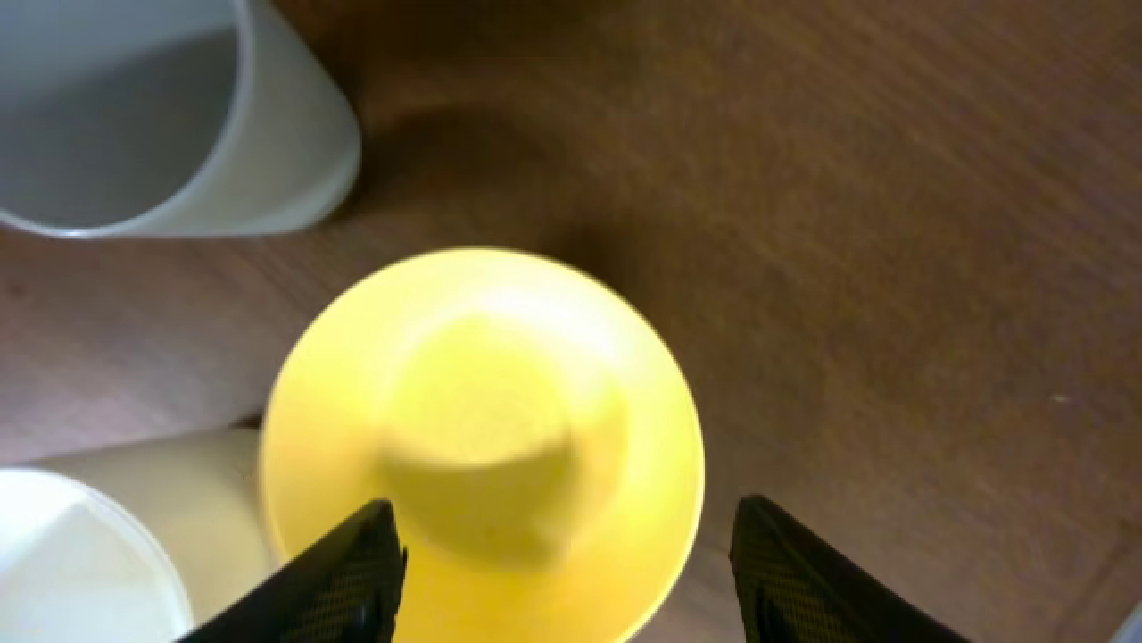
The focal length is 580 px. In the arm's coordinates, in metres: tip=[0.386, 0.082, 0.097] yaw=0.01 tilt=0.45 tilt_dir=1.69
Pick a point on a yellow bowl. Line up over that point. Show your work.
Yellow bowl: at (482, 400)
Going straight down, the gripper lands at: (585, 419)
Offset right in the image ≈ -0.036 m
Offset up in the image ≈ 0.006 m
Image right, in the arm's axes = (cos(yaw), sin(yaw)) = (cos(0.01), sin(0.01)) = (1.000, 0.010)
Image up, in the arm's axes = (-sin(yaw), cos(yaw)) = (-0.010, 1.000)
Move = offset right · image right + offset up · image up = -0.036 · (1.000, 0.010) + 0.006 · (-0.010, 1.000) = (-0.036, 0.006) m
Goal = tip + move = (0.386, 0.082) + (-0.036, 0.006) = (0.350, 0.088) m
Distance to move = √((-0.036)² + 0.006²) = 0.036 m
Already lined up (within 0.02 m)? 0.036 ≥ 0.02, so no
